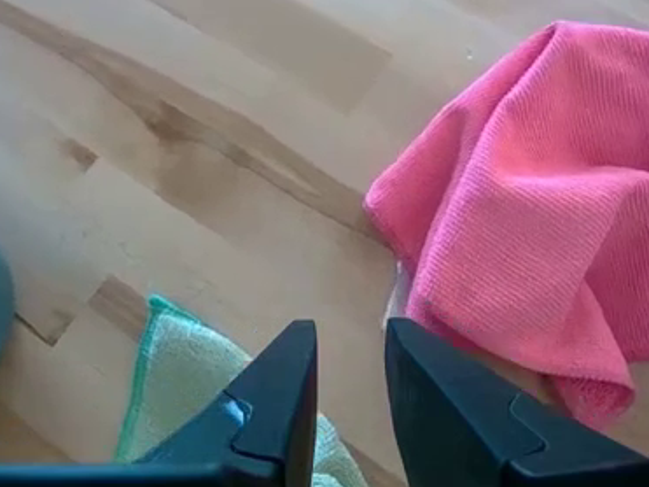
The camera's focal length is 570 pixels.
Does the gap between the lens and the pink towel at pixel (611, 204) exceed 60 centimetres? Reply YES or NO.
NO
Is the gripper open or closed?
Partly open
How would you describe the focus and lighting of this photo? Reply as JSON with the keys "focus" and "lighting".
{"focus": "slightly soft", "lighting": "fairly even"}
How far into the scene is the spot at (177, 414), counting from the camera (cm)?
The spot at (177, 414) lies at roughly 24.5 centimetres from the camera.
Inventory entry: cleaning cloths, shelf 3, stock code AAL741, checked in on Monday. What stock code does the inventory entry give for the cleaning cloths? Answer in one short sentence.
The stock code is AAL741.
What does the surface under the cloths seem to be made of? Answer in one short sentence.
It seems to be made of wood, or something with a wood-grain finish.
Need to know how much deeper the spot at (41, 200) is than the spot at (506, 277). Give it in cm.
Subtracting the depth of the spot at (506, 277) from that of the spot at (41, 200) gives 5.1 centimetres.
